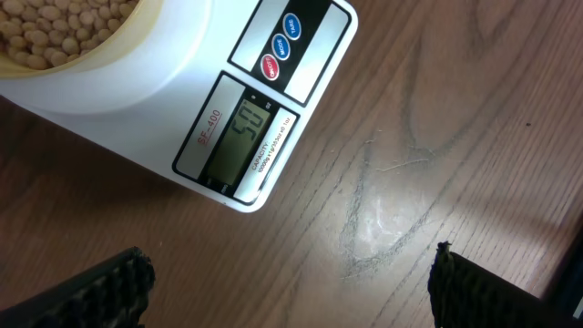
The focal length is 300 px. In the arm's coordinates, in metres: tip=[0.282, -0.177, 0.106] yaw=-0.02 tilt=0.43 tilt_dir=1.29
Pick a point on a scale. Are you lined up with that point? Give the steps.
Scale: pixel (301, 36)
Going straight down, the gripper lands at: (273, 205)
Error right in the picture ≈ 0.015 m
Error up in the picture ≈ 0.109 m
Picture right, in the arm's axes = (cos(yaw), sin(yaw)) = (cos(-0.02), sin(-0.02)) = (1.000, -0.020)
Picture up, in the arm's axes = (-sin(yaw), cos(yaw)) = (0.020, 1.000)
Move = error right × picture right + error up × picture up = 0.015 × (1.000, -0.020) + 0.109 × (0.020, 1.000) = (0.017, 0.109) m
Target = tip + move = (0.282, -0.177) + (0.017, 0.109) = (0.299, -0.068) m
Length of the move = √(0.017² + 0.109²) = 0.110 m
Lined up (within 0.02 m)? 0.110 ≥ 0.02, so no
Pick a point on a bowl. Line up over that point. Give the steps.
Bowl: pixel (137, 50)
Going straight down, the gripper lands at: (273, 205)
Error right in the picture ≈ -0.074 m
Error up in the picture ≈ 0.090 m
Picture right, in the arm's axes = (cos(yaw), sin(yaw)) = (cos(-0.02), sin(-0.02)) = (1.000, -0.020)
Picture up, in the arm's axes = (-sin(yaw), cos(yaw)) = (0.020, 1.000)
Move = error right × picture right + error up × picture up = -0.074 × (1.000, -0.020) + 0.090 × (0.020, 1.000) = (-0.072, 0.091) m
Target = tip + move = (0.282, -0.177) + (-0.072, 0.091) = (0.210, -0.086) m
Length of the move = √((-0.072)² + 0.091²) = 0.116 m
Already lined up (within 0.02 m)? 0.116 ≥ 0.02, so no
